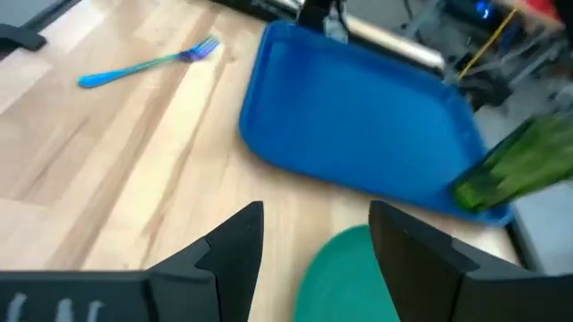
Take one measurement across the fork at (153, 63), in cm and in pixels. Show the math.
True size ≈ 20.7 cm
Edges: (82, 86), (219, 43)
Size in the image = sqrt((219 - 82)^2 + (86 - 43)^2) = 144 px
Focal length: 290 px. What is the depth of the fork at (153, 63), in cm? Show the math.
Distance = focal length * true size / size in the image = 290 * 20.7 / 144 = 41.7 cm
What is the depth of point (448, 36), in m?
2.968
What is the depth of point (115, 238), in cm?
25.6
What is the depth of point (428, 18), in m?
2.726
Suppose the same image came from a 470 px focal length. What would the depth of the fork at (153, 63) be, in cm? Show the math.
Distance = focal length * true size / size in the image = 470 * 20.7 / 144 = 67.6 cm
